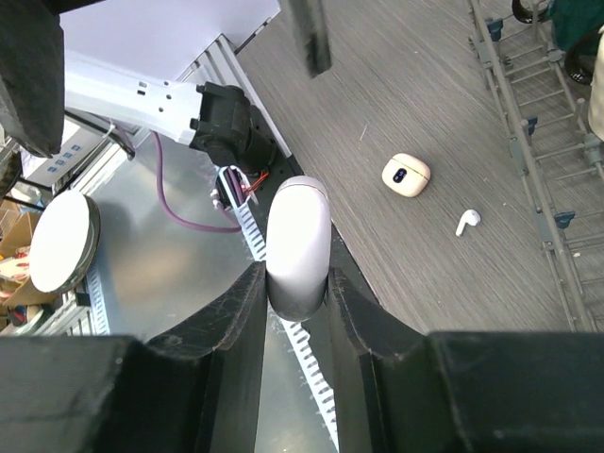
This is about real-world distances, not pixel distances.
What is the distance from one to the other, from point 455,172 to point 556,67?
13.5 cm

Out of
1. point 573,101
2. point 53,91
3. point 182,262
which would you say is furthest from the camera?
point 182,262

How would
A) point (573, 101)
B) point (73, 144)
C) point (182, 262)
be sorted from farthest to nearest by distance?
point (73, 144), point (182, 262), point (573, 101)

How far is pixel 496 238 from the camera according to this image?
0.382 metres

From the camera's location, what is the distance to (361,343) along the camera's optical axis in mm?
69

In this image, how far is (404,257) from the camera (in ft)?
1.403

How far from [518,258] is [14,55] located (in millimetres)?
406

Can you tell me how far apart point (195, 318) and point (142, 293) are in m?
0.624

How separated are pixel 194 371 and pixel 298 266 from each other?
0.077 m

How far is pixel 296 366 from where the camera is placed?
0.463 metres

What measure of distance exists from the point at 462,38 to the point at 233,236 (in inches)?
16.17

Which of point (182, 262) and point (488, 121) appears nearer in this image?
point (488, 121)

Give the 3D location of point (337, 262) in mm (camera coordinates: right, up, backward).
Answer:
(43, -46, -469)

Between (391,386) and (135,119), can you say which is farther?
(135,119)

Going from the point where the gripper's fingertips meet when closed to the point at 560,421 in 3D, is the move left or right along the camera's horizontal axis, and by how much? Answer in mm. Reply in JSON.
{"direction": "right", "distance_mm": 23}

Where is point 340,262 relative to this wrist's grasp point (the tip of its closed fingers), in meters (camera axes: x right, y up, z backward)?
(0.049, -0.028, -0.318)

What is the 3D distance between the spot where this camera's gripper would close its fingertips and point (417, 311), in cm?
29.7

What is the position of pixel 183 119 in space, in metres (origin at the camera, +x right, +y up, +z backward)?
(-0.139, 0.124, -0.428)

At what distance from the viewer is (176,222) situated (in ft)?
2.094

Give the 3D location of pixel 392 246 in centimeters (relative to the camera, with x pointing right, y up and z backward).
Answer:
(10.5, -2.4, -43.8)

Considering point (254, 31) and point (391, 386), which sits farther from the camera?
point (254, 31)

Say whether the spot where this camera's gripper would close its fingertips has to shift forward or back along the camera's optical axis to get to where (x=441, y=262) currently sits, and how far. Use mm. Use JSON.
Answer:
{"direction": "forward", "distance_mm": 256}

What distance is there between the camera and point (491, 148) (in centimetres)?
40.7

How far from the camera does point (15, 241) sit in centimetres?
175.1

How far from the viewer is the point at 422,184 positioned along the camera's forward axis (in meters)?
0.421

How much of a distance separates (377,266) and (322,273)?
0.324m

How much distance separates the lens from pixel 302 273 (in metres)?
0.126
